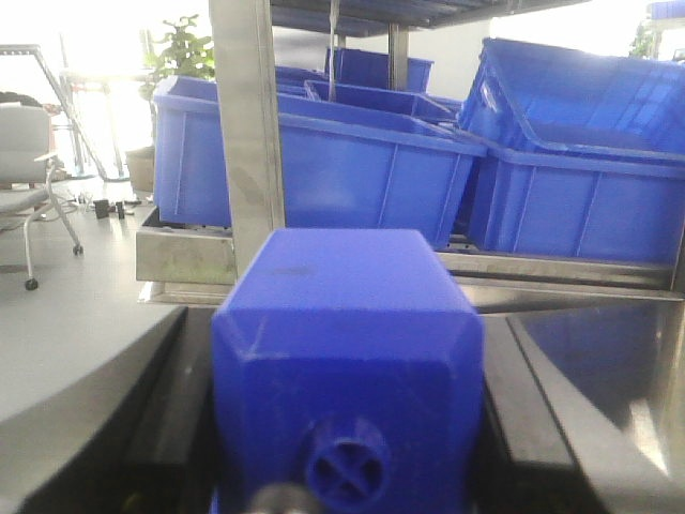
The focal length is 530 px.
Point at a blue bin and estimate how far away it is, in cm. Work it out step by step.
Position in the image: (348, 364)
Opposite edges: (214, 371), (482, 371)
Size in pixels = 482 - 214 = 268 px
Physical size ≈ 4.1 cm
Distance = focal length * physical size / size in pixels = 530 * 4.1 / 268 = 8.1 cm
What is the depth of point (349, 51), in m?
1.404
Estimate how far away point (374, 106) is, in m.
1.231
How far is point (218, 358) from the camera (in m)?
0.081
